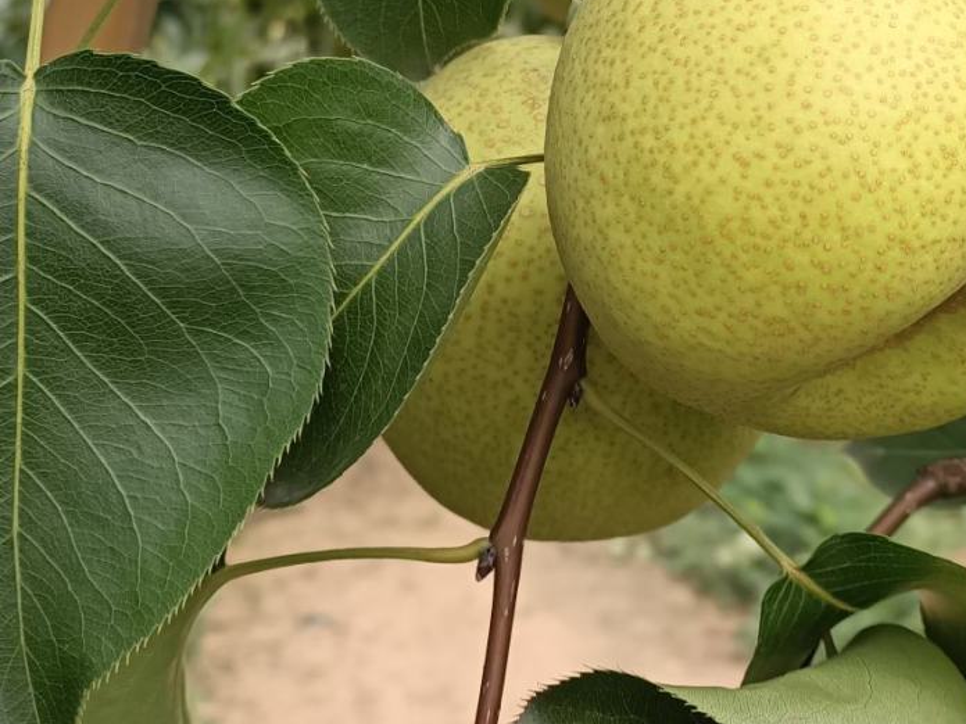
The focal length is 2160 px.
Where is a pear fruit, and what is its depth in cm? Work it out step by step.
Position in the image: (518, 350)
Edge pixels: (469, 50), (580, 537)
Apparent span = √((580 - 469)² + (537 - 50)²) = 499 px
Real span ≈ 8.6 cm
Depth = focal length × real span / apparent span = 2160 × 8.6 / 499 = 37.2 cm
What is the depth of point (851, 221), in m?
0.289
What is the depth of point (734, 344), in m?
0.301
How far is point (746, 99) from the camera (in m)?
0.291
